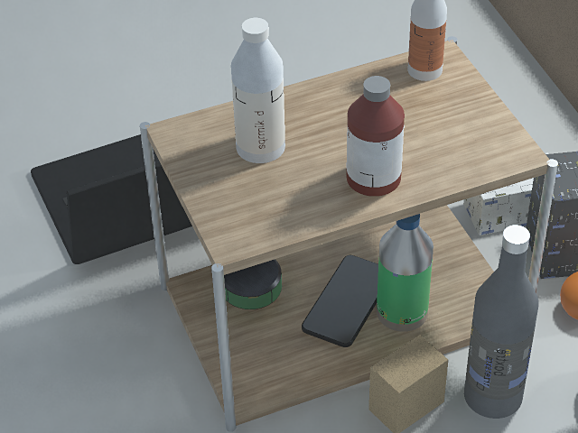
Operator: Find the depth of the spot at (90, 409).
Robot: 1.76 metres
Operator: So how far is the bottle located at (405, 275) from the box located at (407, 384)?
Robot: 0.15 metres
Operator: Distance from the spot at (400, 300) to the phone located at (344, 302)?
Robot: 0.10 metres
Operator: is the phone located at (344, 302) more distant from the lens than the spot at (181, 75)
Robot: no
Operator: I'd like the distance from the camera to the box located at (407, 384).
Robot: 1.66 metres
Operator: Is it the case that the spot at (400, 300) lies farther from the camera than the spot at (22, 37)?
Robot: no
Operator: How far apart are the spot at (116, 157) and the spot at (171, 308) in real space, point to point?
Robot: 0.31 metres
Operator: Guess how far the bottle located at (405, 275) is from the lens.
Robot: 1.74 metres
